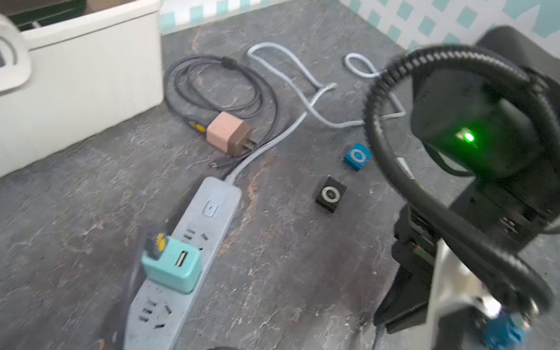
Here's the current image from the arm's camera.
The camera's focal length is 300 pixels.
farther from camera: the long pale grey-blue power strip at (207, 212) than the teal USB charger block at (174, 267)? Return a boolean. true
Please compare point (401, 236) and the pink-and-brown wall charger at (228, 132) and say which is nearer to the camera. Point (401, 236), it seems.
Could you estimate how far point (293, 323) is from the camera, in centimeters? I'd say 29.2 cm.
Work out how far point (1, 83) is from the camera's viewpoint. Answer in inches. That's 9.5 in.
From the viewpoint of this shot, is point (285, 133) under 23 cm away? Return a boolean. false
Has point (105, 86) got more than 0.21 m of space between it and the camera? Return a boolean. true
